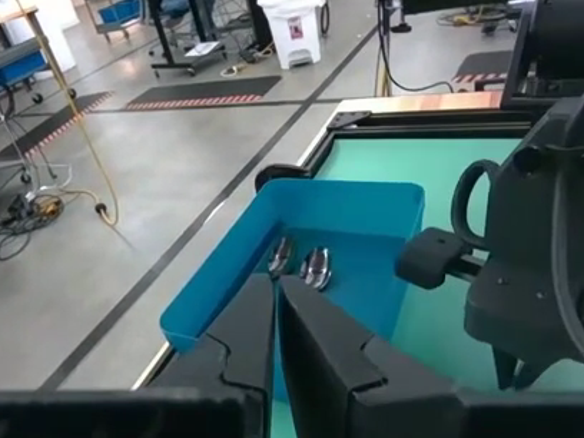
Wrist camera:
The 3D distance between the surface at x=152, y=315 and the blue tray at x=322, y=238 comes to 1.40 metres.
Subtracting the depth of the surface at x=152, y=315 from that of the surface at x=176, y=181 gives 0.93 metres.
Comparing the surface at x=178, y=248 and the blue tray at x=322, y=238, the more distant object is the surface at x=178, y=248.
